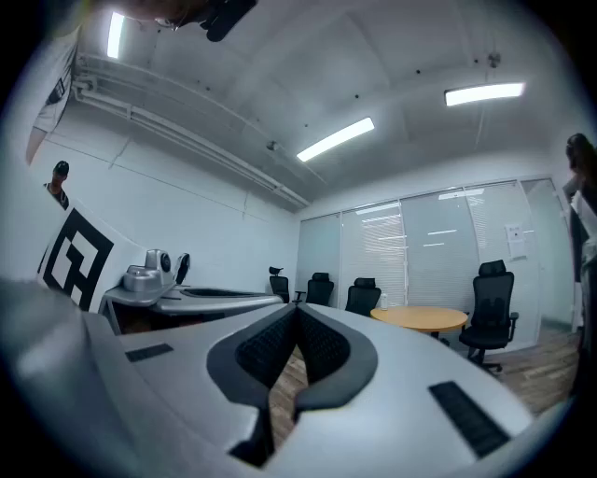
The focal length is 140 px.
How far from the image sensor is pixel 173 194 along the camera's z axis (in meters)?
1.735

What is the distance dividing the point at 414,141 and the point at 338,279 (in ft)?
9.706

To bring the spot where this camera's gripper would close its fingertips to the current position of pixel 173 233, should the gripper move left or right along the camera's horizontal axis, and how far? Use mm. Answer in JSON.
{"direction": "left", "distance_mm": 1893}

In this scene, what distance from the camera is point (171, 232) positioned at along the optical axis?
66.07 inches

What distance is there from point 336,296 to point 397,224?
1580mm

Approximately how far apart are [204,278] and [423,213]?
3536 mm

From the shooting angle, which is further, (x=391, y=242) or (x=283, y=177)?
(x=283, y=177)

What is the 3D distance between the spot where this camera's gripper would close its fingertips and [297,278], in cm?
309.1

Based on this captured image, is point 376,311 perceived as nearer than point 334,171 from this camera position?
Yes

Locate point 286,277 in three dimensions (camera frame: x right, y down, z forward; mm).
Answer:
(-284, 928, 3051)

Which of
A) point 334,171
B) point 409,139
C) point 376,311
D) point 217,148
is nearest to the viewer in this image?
point 376,311

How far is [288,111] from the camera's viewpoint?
6.646ft

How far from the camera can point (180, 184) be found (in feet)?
5.935

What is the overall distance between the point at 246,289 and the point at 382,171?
3380mm

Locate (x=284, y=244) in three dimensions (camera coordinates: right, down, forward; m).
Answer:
(-0.341, 0.185, 3.250)

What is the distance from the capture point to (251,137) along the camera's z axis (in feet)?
7.218

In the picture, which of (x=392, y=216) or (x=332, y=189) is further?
(x=332, y=189)

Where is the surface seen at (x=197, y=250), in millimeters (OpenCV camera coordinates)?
(-1631, 231, 1947)

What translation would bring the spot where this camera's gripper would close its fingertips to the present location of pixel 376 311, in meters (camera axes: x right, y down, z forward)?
(0.827, 0.751, 1.181)

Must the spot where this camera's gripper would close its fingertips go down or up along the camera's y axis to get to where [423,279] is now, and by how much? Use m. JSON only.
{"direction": "down", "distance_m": 0.532}

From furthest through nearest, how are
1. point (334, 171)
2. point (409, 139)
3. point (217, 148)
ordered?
point (334, 171) → point (409, 139) → point (217, 148)

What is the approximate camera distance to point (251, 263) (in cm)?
260.6

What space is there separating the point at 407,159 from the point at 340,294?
270.0 centimetres

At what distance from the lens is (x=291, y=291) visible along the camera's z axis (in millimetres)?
3016

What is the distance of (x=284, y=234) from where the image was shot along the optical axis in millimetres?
3268

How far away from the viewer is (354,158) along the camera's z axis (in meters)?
2.758

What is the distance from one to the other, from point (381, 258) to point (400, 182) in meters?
1.327
